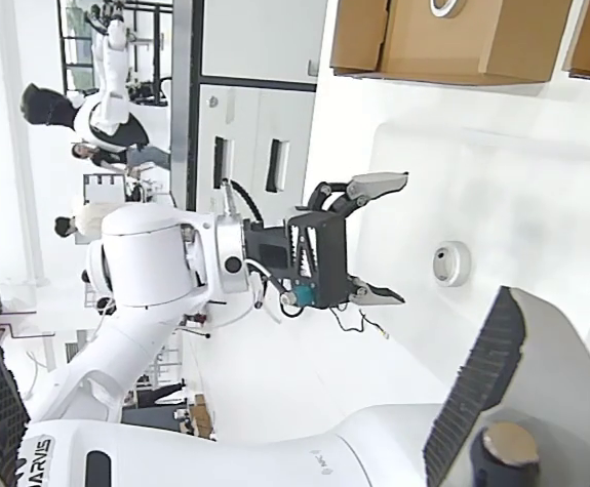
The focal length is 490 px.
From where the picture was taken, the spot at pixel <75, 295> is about 229 inches away.
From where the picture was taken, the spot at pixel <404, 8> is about 26 inches away.
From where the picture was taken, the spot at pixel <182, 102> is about 45 inches away.
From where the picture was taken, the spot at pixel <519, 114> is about 19 inches away.
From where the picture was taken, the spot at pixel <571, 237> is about 16 inches away.
